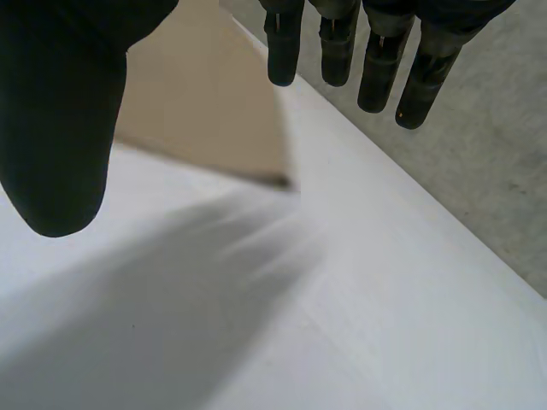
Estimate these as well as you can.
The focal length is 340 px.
what depth is the surface at 476,82 at
A rough figure will do. 598 mm
farther from camera: the surface at 179,307 or the surface at 515,103? the surface at 515,103
How far is the surface at 329,195 located from the surface at 283,117? A rough figure will do. 175 mm
Between the surface at 179,307 and the surface at 494,325, what's the distance? A rough figure will do. 455 mm
What's the range from the camera to the surface at 494,325? A rough figure will do. 481 mm
depth from camera for the surface at 329,195
A rough figure will do. 496 mm
Please verify whether the lens is less than 1000 mm from the surface at 283,117. yep
